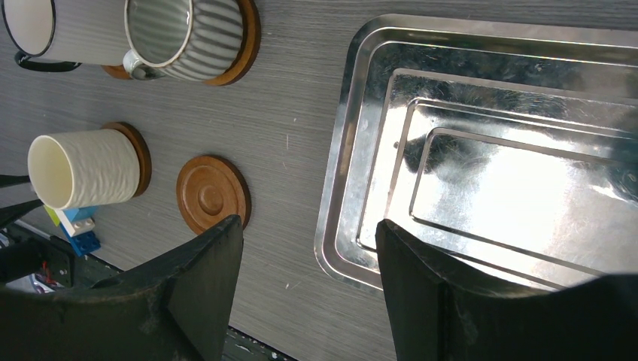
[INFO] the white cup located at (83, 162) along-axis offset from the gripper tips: 0.180 m
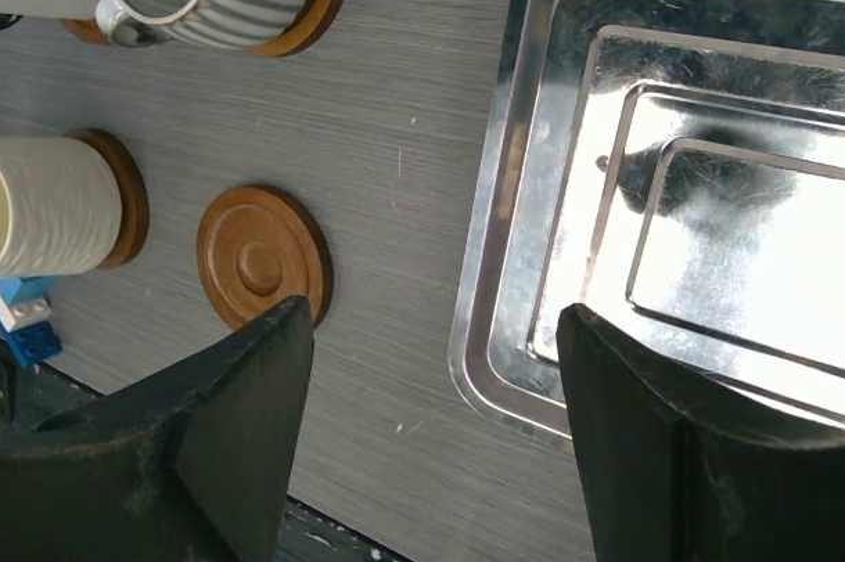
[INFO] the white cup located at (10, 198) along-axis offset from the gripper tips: 0.172 m
